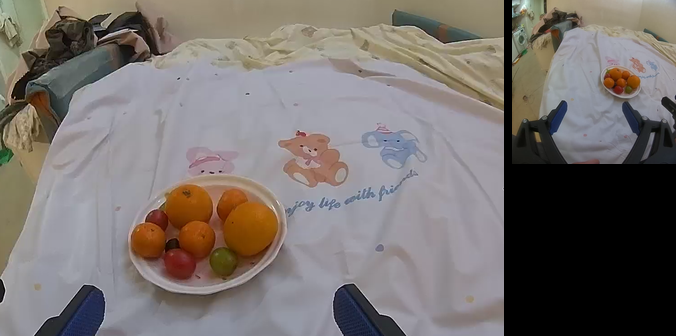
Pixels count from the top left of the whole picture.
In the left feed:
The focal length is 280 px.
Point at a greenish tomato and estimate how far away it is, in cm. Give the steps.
Position in the image: (222, 260)
Edge pixels: (214, 271), (233, 252)
Span in the image = √((233 - 214)² + (271 - 252)²) = 27 px
Actual span ≈ 3.1 cm
Distance = focal length · actual span / span in the image = 280 · 3.1 / 27 = 32.1 cm
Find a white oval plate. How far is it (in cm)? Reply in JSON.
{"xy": [157, 280], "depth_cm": 29.7}
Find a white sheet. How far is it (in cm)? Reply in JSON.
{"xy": [365, 250], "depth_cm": 29.2}
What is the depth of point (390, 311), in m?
0.230
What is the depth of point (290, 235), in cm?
32.1
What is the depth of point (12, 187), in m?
1.595
